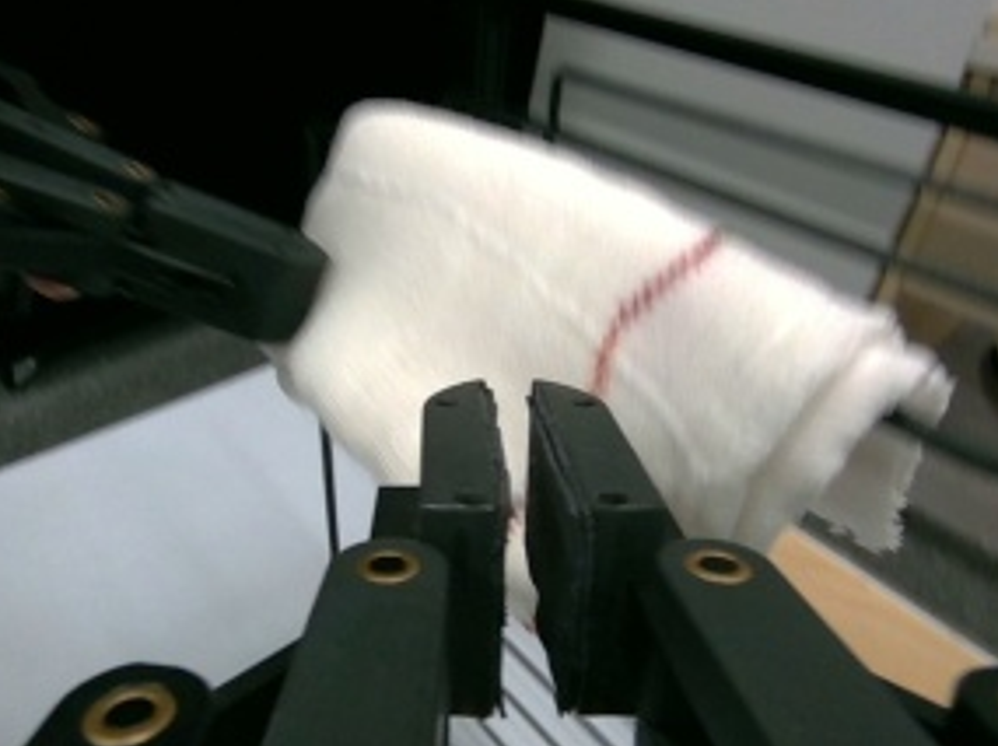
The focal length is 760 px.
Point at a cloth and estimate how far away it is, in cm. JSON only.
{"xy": [579, 309], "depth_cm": 14.1}
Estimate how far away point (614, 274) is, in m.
0.14
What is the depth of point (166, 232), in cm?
15.8
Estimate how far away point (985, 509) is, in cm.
133.7
